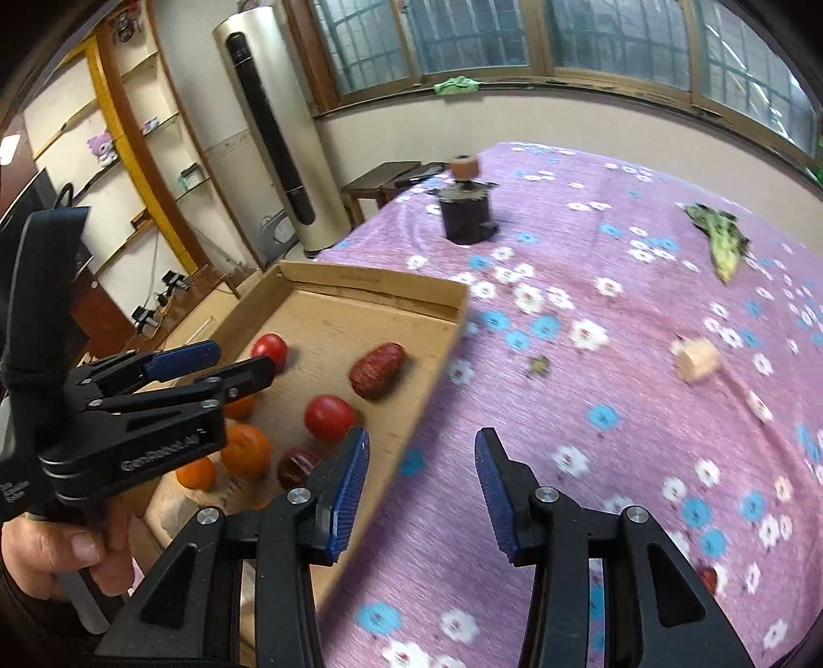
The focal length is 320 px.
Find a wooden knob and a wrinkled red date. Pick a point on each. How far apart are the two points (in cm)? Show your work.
Wooden knob: at (464, 168), depth ≈ 27.5 cm
Wrinkled red date: at (373, 374), depth ≈ 20.5 cm
Offset across the image ≈ 21.2 cm
Depth offset = 27.5 - 20.5 = 7.0 cm
Straight-line distance = sqrt(offset across the image^2 + depth offset^2) = sqrt(21.2^2 + 7.0^2) = 22.3 cm
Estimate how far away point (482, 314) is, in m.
0.254
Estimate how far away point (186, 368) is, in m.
0.167
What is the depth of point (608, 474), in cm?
15.3
